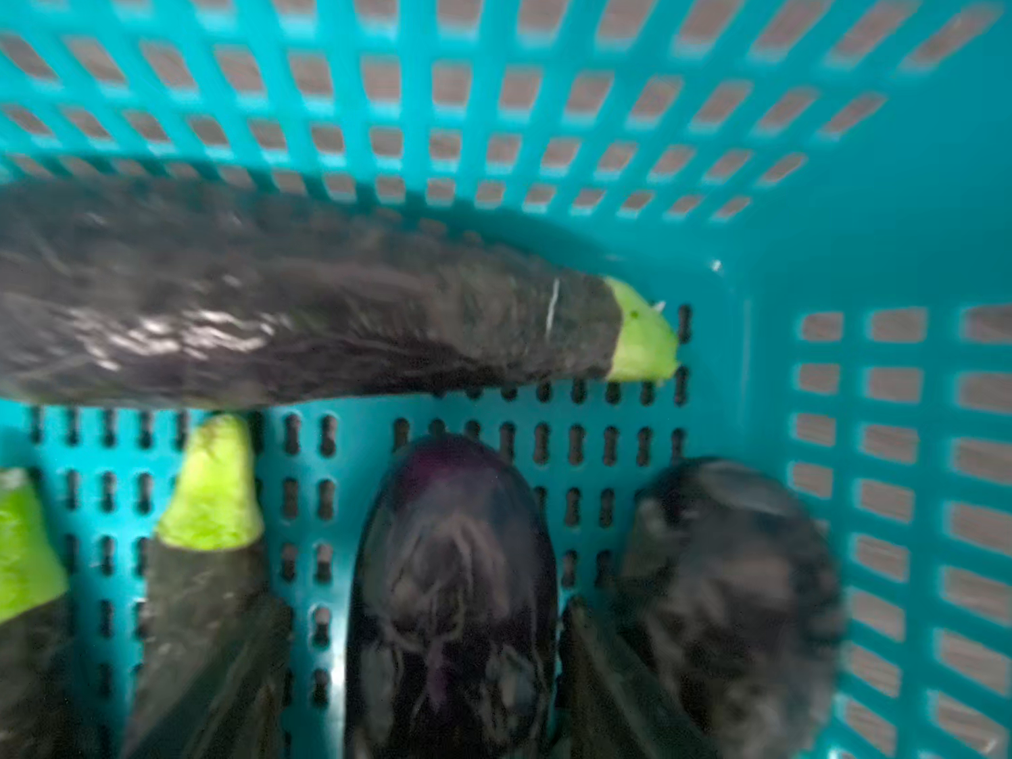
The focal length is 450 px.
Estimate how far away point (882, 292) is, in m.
0.091
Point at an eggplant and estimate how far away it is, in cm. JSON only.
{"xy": [449, 600], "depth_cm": 7.6}
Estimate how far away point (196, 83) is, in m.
0.070
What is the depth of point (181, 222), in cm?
7.6
